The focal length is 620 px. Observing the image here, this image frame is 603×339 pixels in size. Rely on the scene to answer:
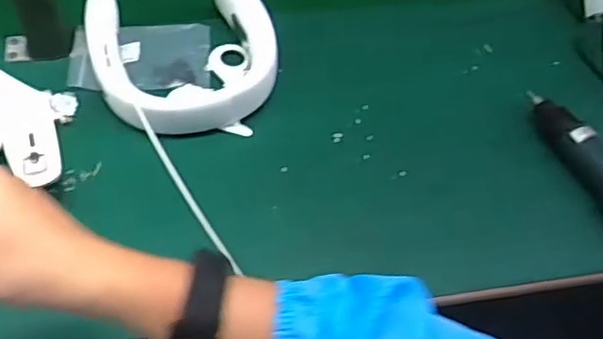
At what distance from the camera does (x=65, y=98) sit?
2.068 ft

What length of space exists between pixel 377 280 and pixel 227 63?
1.311 ft

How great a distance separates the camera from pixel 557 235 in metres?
0.704

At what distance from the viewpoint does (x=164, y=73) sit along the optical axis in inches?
26.73

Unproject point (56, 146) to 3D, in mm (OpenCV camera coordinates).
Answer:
(-239, -23, 591)

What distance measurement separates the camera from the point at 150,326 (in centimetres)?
32.5

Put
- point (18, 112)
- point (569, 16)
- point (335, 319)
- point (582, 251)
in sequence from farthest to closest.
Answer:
1. point (569, 16)
2. point (582, 251)
3. point (18, 112)
4. point (335, 319)

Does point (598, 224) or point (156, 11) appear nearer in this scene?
point (598, 224)

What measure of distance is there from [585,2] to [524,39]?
139 millimetres

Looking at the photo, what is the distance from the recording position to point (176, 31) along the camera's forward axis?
71.6 centimetres

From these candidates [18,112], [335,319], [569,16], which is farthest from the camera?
[569,16]

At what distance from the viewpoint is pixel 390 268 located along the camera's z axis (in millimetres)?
949

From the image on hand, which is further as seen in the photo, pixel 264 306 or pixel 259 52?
pixel 259 52

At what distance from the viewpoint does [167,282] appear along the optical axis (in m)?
0.330

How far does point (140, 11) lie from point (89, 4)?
0.234 ft

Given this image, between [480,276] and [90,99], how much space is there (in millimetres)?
568

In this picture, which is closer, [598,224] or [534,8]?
[598,224]

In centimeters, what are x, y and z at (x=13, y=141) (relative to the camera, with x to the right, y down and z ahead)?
(-28.6, -2.9, 59.6)

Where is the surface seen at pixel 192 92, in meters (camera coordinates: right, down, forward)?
(-0.114, -0.080, 0.645)

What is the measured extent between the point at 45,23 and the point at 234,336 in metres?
0.446

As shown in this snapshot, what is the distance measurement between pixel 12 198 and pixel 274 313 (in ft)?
0.514

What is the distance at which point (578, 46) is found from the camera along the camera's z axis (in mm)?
782

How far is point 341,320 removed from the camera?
1.061 ft
